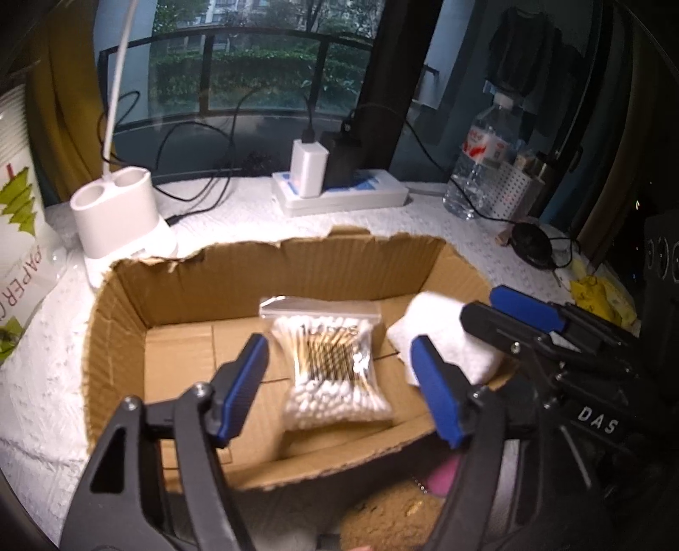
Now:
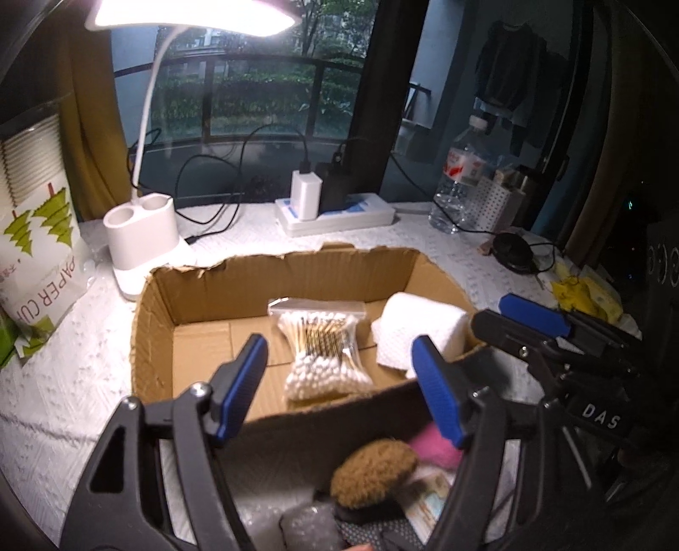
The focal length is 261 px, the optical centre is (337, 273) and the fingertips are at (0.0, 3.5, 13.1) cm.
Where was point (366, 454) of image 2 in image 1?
[387, 511]
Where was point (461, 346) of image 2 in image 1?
[495, 369]
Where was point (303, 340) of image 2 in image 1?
[304, 355]
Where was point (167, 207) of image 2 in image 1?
[143, 182]
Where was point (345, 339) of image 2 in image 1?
[358, 353]
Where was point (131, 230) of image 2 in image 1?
[101, 212]
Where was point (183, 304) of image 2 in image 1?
[154, 303]
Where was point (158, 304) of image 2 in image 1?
[123, 305]
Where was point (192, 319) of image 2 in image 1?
[168, 320]
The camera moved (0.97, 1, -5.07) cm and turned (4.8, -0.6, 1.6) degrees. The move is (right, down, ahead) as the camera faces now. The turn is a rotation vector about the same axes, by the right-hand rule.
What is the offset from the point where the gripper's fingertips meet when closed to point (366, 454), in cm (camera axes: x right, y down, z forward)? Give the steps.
Same point in image 1: (387, 511)
Lens distortion: too large to triangulate
Depth: about 11.6 cm
Right of the camera: about 1.6 cm
Down from the camera: about 9.9 cm
From the fingertips = (right, down, depth) - fingertips = (1.6, 9.9, 11.6) - (0.0, 3.5, 13.1) = (1.6, 6.4, -1.5) cm
Between the fingers? no
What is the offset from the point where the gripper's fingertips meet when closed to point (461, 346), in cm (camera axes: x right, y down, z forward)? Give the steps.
Same point in image 1: (495, 369)
Lens distortion: too large to triangulate
Depth: about 17.9 cm
Right of the camera: about 9.6 cm
Down from the camera: about 5.6 cm
From the fingertips = (right, down, depth) - fingertips = (9.6, 5.6, 17.9) - (0.0, 3.5, 13.1) = (9.6, 2.1, 4.8) cm
Between the fingers? no
